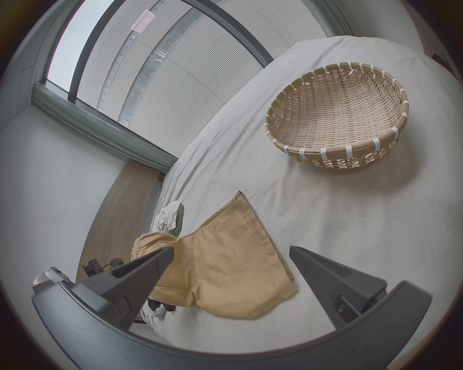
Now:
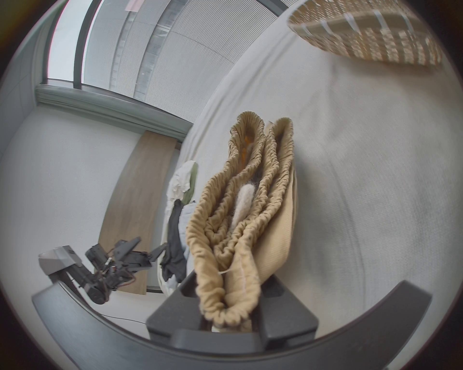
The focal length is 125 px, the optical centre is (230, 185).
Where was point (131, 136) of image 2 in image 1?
[116, 163]
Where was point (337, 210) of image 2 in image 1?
[278, 258]
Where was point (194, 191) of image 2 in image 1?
[180, 230]
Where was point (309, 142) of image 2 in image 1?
[267, 215]
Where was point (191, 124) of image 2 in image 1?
[175, 159]
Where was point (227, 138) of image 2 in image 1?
[212, 192]
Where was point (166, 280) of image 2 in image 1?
[154, 310]
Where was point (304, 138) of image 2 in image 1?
[264, 212]
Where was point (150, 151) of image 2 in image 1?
[133, 181]
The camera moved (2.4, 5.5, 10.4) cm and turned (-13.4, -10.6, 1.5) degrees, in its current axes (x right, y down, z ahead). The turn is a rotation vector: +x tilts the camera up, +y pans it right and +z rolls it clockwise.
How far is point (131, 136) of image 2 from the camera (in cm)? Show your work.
In image 1: (116, 163)
Lens distortion: too large to triangulate
Estimated depth ≈ 111.5 cm
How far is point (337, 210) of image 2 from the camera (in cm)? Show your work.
In image 1: (278, 258)
Lens distortion: too large to triangulate
Estimated depth ≈ 9.4 cm
